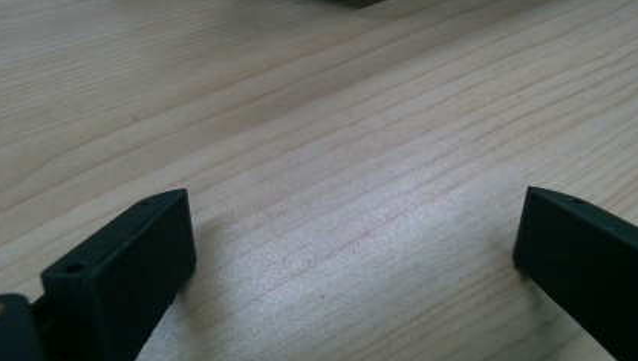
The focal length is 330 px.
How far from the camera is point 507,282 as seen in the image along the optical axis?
0.113m

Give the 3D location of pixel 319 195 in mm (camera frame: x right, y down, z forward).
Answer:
(0, 6, 128)

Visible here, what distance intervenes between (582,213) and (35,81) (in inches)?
8.54

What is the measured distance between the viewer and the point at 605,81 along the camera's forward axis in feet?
0.503

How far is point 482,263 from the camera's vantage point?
0.379 ft

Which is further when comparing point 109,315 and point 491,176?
point 491,176

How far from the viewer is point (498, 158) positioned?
0.443 feet

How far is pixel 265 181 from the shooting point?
13.1 centimetres

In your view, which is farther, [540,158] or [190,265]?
[540,158]

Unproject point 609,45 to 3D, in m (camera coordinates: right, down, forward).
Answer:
(0.144, -0.067, 0.164)

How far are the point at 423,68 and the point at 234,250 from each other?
119 mm

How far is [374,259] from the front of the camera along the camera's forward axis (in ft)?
0.382

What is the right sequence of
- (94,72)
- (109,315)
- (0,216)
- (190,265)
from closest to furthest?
(109,315) < (190,265) < (0,216) < (94,72)

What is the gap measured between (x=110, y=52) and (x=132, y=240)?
14.1 centimetres

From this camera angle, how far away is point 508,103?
14.8 cm

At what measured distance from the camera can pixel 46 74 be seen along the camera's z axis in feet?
0.521

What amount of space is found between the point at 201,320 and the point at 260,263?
0.085ft

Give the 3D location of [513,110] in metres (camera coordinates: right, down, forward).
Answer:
(0.086, -0.031, 0.146)

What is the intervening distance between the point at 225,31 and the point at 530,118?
5.97 inches

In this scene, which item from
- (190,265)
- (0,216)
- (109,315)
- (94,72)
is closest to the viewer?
(109,315)

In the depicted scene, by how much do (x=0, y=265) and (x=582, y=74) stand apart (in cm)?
25.3

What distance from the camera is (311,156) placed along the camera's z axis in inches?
5.35

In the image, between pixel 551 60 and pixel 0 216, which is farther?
pixel 551 60
